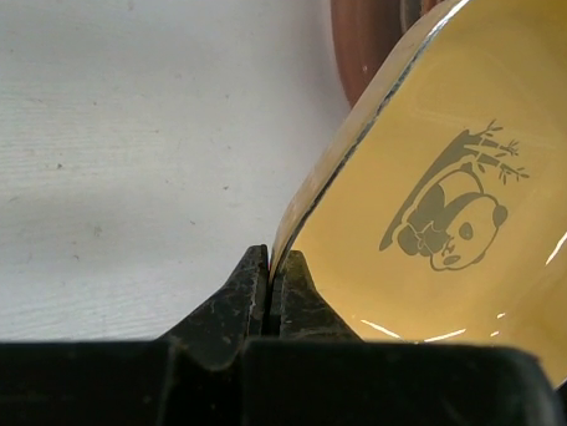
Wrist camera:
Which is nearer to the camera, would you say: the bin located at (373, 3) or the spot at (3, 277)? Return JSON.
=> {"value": "spot at (3, 277)"}
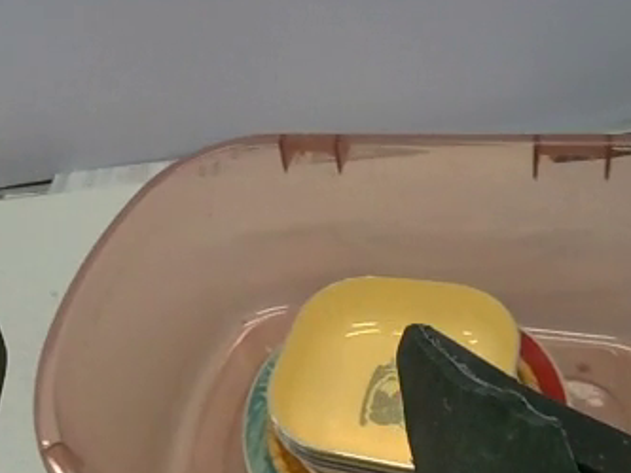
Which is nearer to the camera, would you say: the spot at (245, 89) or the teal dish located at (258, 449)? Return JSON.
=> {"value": "teal dish located at (258, 449)"}
